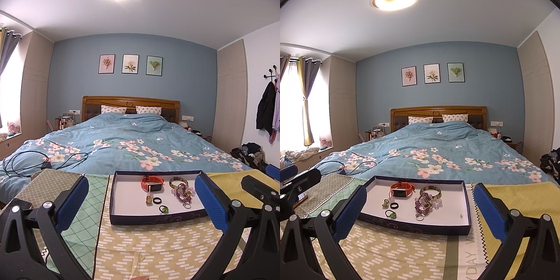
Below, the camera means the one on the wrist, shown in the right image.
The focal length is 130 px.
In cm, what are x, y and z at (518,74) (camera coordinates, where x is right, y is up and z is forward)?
(192.5, 133.9, 183.2)

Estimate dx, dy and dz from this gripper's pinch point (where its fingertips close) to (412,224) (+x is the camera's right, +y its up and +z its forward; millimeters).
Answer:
(-15, -115, 90)

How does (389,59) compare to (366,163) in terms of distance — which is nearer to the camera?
(366,163)

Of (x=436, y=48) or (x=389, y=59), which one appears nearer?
(x=436, y=48)

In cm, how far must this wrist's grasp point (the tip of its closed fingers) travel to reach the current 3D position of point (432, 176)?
49.4

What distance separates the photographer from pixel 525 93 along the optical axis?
1.831m

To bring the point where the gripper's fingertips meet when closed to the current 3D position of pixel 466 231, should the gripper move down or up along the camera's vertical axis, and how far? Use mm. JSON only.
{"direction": "down", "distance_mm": 128}

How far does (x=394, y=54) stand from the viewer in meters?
2.391

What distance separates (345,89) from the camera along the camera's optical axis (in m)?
2.426

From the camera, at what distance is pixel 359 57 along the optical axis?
2.427 meters

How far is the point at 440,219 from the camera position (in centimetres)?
26.0

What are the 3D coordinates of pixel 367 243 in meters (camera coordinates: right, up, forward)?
(-0.106, -0.201, 0.187)

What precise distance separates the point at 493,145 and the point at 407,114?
5.618ft

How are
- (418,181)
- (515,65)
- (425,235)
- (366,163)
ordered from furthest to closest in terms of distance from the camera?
(515,65) > (366,163) > (418,181) > (425,235)

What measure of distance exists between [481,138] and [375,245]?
60.42 inches

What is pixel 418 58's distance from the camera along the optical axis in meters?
2.294

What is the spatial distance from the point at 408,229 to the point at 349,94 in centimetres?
307.4

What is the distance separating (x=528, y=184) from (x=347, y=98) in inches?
124.16

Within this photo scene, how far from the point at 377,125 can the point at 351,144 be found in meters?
0.735

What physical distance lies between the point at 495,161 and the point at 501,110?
176.1 cm

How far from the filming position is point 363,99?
9.067 feet

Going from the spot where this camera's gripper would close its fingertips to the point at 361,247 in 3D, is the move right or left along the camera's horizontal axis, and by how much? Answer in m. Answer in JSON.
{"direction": "left", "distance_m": 0.113}

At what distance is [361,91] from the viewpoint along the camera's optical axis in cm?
273.7

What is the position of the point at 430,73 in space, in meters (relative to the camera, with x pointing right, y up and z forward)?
(0.206, 1.280, 2.294)

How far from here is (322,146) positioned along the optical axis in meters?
2.103

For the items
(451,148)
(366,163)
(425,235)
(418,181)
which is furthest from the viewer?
(451,148)

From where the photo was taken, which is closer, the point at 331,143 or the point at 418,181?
the point at 418,181
